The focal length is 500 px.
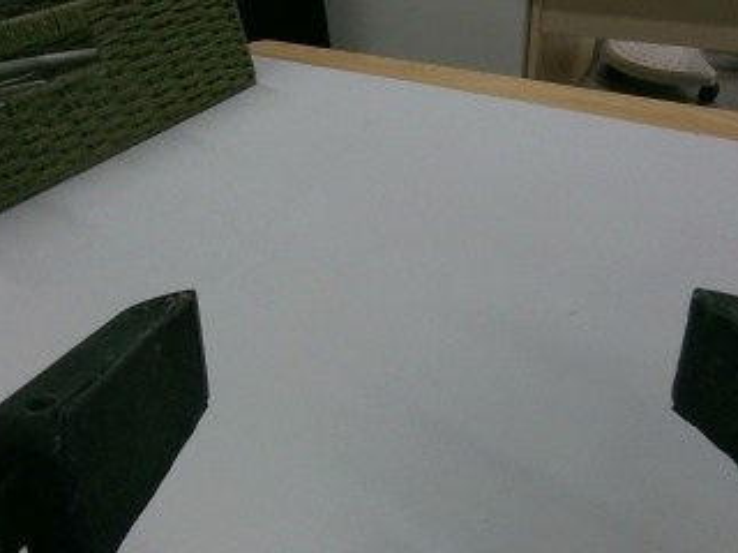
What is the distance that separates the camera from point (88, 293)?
12.56 inches

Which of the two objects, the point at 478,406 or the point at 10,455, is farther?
the point at 478,406

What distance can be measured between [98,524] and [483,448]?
0.557 feet

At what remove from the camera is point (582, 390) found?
221 mm

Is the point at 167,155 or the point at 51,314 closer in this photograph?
the point at 51,314

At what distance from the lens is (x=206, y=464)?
0.728ft

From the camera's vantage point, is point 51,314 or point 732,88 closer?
point 51,314

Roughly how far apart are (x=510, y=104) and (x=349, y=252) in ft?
0.763

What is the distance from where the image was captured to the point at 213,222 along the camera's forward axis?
36.0 centimetres

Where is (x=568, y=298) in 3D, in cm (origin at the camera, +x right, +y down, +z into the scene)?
(10.7, 1.2, 26.3)

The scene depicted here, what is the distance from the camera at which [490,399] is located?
0.737 feet

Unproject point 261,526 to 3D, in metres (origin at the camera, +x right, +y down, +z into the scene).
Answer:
(-0.042, 0.098, 0.198)

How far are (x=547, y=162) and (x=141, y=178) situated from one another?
1.064ft

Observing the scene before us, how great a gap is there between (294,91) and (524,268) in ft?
1.136

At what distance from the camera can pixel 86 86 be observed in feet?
1.390

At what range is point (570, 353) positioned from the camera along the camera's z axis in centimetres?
23.6

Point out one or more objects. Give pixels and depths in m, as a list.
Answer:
- basket [79,114]: 0.426 m

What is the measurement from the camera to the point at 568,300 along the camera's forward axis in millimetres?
262
